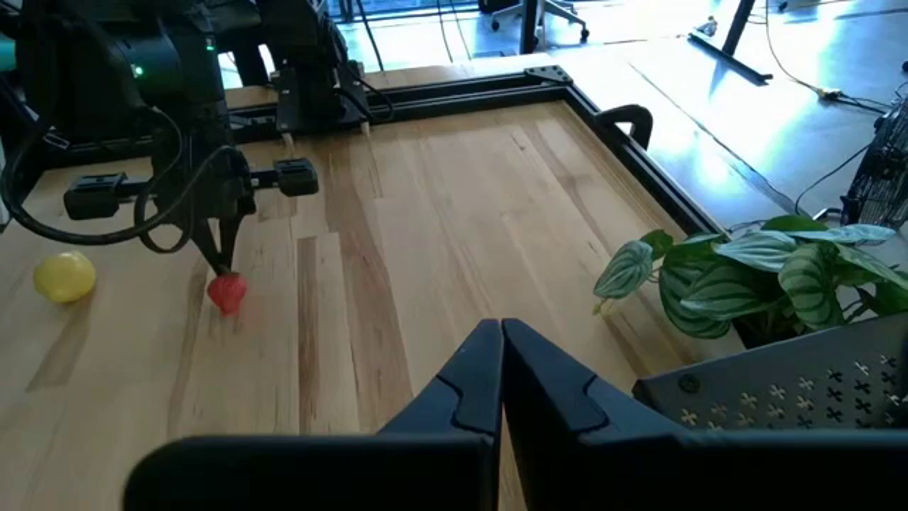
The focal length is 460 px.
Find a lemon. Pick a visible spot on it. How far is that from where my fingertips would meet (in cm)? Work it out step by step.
Where the fingertips would meet: pixel (507, 332), depth ≈ 10.9 cm
Lemon: pixel (64, 271), depth ≈ 41.1 cm
Forward = object depth - fingertip depth = 41.1 - 10.9 = 30.2 cm
Right of the fingertips ≈ -37.2 cm
Down from the fingertips ≈ -0.3 cm
Straight-line distance = √(forward² + right² + down²) = √(30.2² + (-37.2)² + (-0.3)²) = 47.9 cm
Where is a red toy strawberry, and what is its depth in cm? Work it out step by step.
Position in the image: (229, 286)
Opposite edges: (215, 304), (242, 278)
Span in pixels = √((242 - 215)² + (304 - 278)²) = 37 px
Real span ≈ 3.2 cm
Depth = focal length · real span / span in pixels = 460 · 3.2 / 37 = 39.8 cm
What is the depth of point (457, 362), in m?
0.079
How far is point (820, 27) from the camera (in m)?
3.424
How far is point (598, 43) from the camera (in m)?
3.248
